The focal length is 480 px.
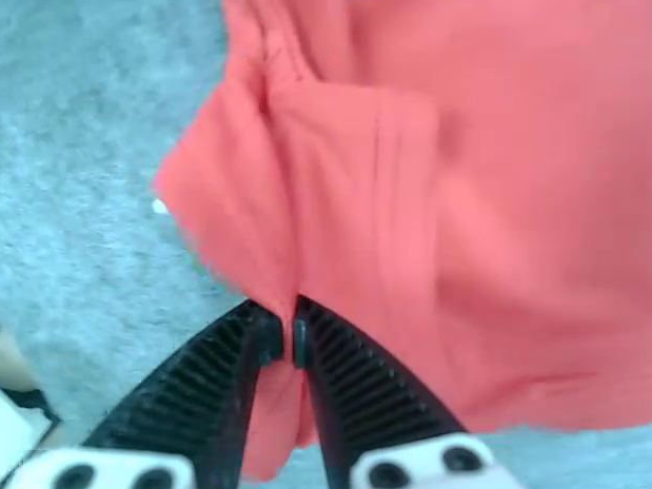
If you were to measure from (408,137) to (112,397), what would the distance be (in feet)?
0.568

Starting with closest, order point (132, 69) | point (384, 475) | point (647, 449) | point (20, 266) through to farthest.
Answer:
1. point (384, 475)
2. point (132, 69)
3. point (20, 266)
4. point (647, 449)

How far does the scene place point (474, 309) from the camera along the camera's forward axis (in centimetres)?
16.6

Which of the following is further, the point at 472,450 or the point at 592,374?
the point at 592,374

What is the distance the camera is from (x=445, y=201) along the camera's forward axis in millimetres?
153

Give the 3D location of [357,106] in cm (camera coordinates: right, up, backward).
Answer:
(0.9, 4.1, -14.1)

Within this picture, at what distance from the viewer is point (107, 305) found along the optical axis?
19.1 centimetres

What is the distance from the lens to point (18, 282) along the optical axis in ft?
0.613

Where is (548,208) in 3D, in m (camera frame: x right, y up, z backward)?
(0.071, 0.012, -0.153)

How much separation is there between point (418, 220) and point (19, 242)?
0.146 metres

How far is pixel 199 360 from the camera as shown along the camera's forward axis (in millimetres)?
101

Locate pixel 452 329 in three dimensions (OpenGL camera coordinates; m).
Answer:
(0.045, -0.030, -0.170)

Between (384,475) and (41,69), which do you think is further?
(41,69)

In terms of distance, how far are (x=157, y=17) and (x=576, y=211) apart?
0.465 ft

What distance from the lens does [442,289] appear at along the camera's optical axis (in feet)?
0.537

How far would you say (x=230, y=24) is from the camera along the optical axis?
13.5cm

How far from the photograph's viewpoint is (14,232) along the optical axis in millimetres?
176

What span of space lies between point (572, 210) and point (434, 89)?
2.33 inches

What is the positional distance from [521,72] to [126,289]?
0.518 ft

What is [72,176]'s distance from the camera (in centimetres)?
16.5

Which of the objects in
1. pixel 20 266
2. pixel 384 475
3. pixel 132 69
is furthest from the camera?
pixel 20 266

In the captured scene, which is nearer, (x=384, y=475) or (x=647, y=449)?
(x=384, y=475)

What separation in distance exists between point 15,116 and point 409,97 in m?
0.127
